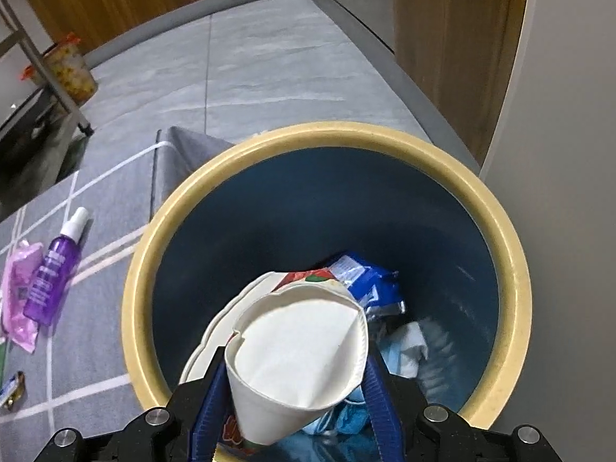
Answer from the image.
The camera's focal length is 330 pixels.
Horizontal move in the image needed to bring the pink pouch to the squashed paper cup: right.
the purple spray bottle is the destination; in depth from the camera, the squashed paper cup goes farther
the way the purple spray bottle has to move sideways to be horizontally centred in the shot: right.
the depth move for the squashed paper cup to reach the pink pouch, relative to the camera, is farther
